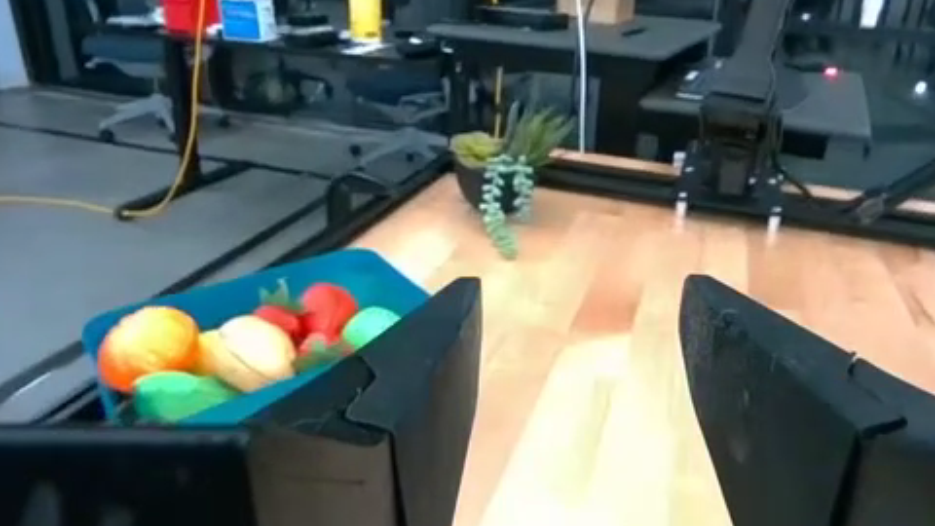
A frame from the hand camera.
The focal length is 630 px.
Operator: Gripper needs to go left or right to reach the blue tupperware?
Robot: left
